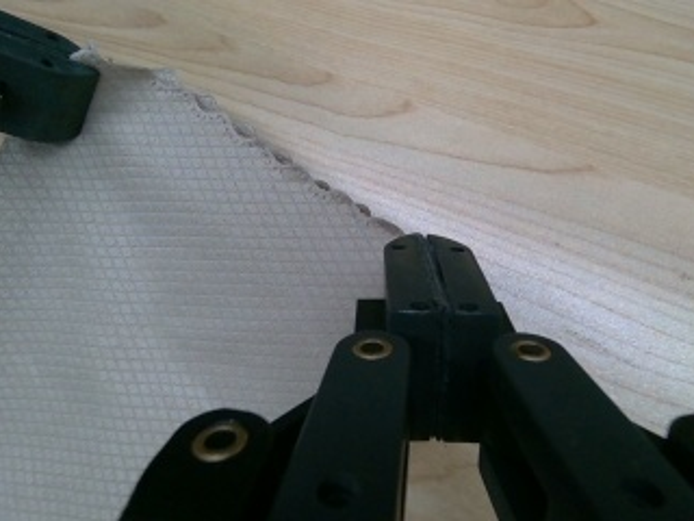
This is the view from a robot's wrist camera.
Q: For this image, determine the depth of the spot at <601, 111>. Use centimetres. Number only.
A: 15.3
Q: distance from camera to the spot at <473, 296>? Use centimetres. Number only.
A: 8.1
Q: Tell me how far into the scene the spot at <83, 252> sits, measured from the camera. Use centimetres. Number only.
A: 13.7
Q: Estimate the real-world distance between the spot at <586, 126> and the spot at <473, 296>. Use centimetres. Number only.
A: 10.5
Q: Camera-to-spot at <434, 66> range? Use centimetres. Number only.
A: 17.2
